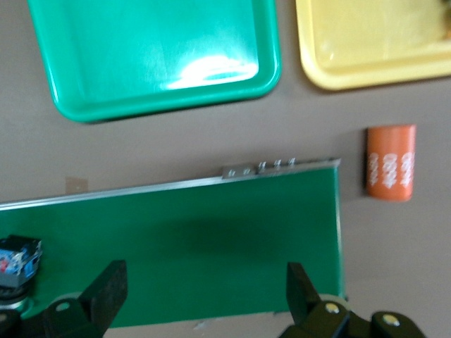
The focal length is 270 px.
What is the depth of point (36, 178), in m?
0.343
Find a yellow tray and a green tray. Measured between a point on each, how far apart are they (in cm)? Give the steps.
Yellow tray: pixel (359, 42), depth ≈ 29.8 cm
Green tray: pixel (121, 58), depth ≈ 31.0 cm
Gap across the image ≈ 26.8 cm
Depth gap = 31.0 − 29.8 = 1.2 cm
Distance = √(gap across the image² + depth gap²) = √(26.8² + 1.2²) = 26.8 cm
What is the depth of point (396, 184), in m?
0.291
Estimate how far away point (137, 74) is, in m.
0.313
